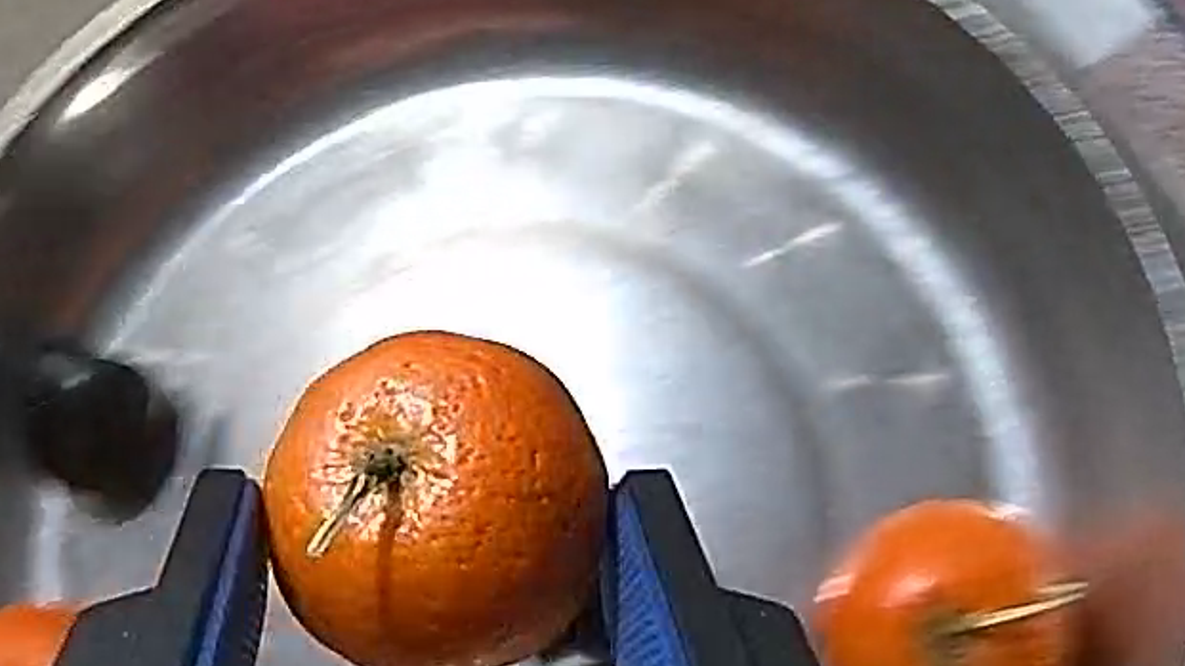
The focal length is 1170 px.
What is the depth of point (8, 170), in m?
0.21
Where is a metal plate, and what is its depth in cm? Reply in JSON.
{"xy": [676, 136], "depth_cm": 20.7}
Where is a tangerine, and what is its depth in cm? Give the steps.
Location: (432, 489)
Endpoints: (266, 508), (603, 508)
Size in the image = 603 - 266 = 337 px
True size ≈ 3.3 cm
Depth = focal length × true size / size in the image = 1170 × 3.3 / 337 = 11.5 cm
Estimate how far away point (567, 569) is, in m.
0.11
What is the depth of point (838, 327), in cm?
18.5
